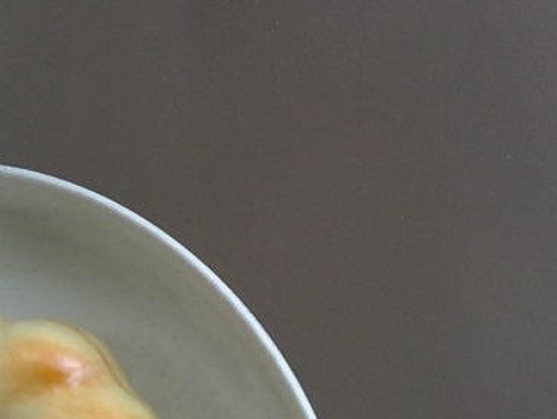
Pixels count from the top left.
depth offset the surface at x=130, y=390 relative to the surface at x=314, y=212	-5.1 inches
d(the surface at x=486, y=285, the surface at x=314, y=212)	3.3 inches
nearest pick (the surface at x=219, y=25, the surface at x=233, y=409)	the surface at x=233, y=409
